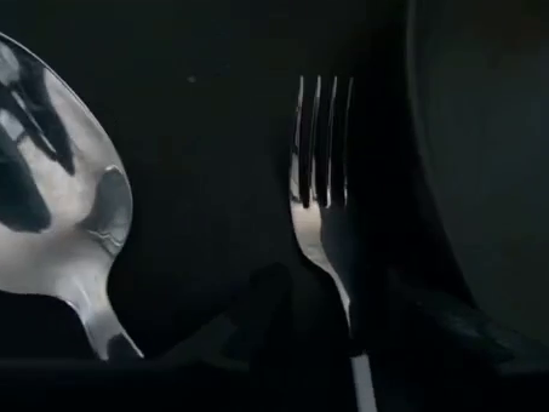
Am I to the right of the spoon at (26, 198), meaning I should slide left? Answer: Yes.
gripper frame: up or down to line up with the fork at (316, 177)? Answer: up
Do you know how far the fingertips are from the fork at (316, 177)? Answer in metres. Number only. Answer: 0.03
